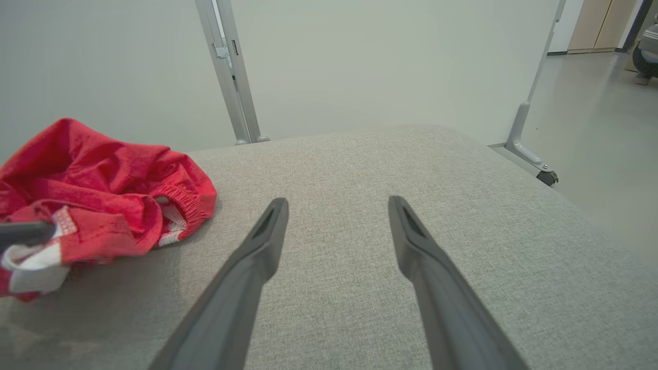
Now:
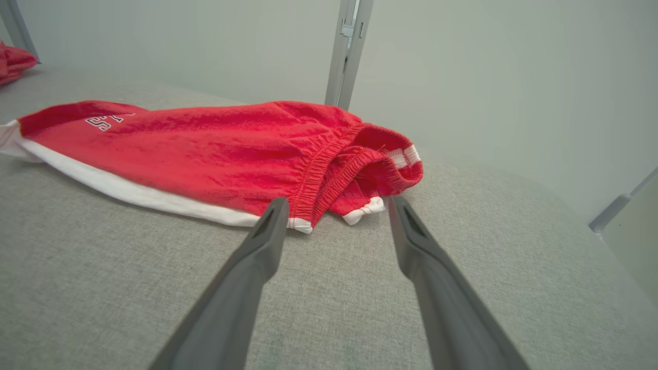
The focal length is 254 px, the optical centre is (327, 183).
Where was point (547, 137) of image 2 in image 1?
[439, 81]
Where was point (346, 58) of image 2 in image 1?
[233, 77]
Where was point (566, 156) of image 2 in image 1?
[461, 90]
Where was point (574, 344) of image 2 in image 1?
[471, 249]
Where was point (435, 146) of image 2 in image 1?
[350, 125]
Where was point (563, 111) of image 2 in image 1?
[441, 54]
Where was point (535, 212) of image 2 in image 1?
[427, 150]
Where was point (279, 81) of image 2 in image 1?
[179, 121]
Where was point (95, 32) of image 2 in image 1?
out of view
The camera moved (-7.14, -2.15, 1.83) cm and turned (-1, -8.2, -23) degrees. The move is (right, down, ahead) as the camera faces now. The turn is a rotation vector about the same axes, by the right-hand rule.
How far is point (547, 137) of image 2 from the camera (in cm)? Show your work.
Same point in image 1: (439, 81)
Lens distortion: too large to triangulate
Depth ≈ 70.6 cm
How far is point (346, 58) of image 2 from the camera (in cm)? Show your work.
Same point in image 1: (233, 77)
Lens distortion: small
Corrected for the turn = (233, 77) rotated by (1, 8.2, 23) degrees = (319, 54)
Shift in x = 319 - 346 = -27 px
Pixels from centre = 319 - 327 = -8 px
Depth = (focal length * move right - pixels from centre * move ahead) / shift = (254 * (-7.14) - (-8) * 1.83) / (-27) = (-1813.56 - (-14.64)) / (-27) = -1798.92 / (-27) = 66.6 cm
